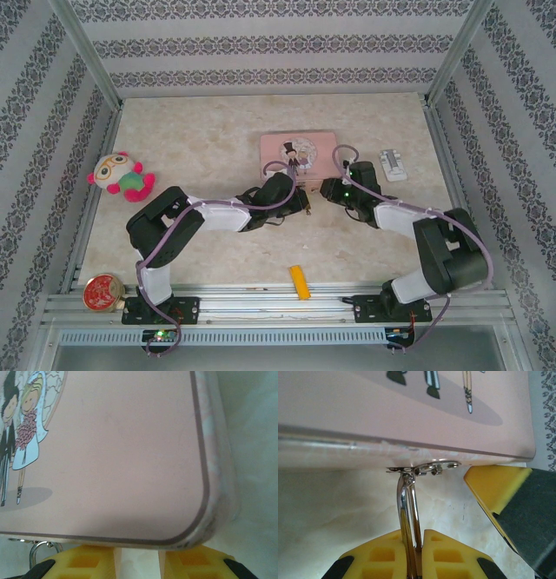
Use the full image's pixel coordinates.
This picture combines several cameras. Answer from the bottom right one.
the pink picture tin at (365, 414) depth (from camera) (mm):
43
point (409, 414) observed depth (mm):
52
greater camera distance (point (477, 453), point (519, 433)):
point (519, 433)
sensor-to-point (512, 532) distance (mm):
99
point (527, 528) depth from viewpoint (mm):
96
